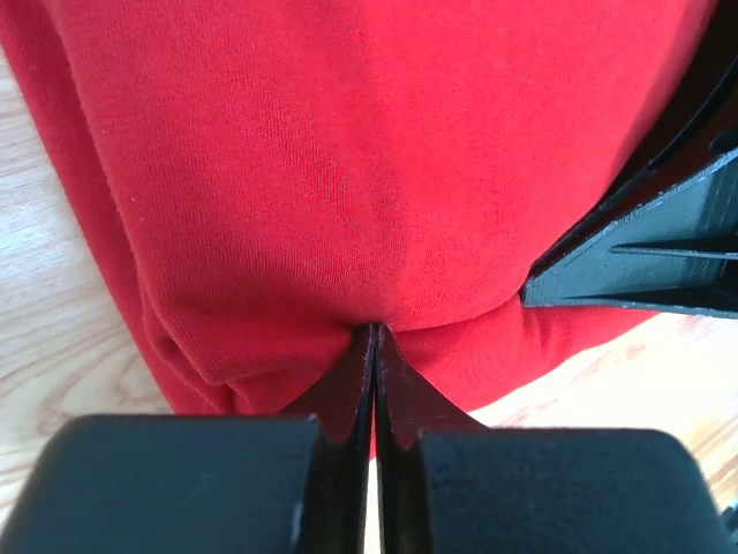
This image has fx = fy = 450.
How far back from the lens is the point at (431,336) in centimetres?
~15.3 centimetres.
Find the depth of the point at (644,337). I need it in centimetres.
~24.9 centimetres.
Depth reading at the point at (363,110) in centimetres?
~11.9 centimetres.
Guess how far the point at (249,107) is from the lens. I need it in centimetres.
~10.7 centimetres.
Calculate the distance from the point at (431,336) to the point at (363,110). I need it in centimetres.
~7.6 centimetres.
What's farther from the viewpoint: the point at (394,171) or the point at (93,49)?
The point at (394,171).
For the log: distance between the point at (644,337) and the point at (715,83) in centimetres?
~14.7 centimetres.
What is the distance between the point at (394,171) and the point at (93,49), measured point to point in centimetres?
~7.5 centimetres.
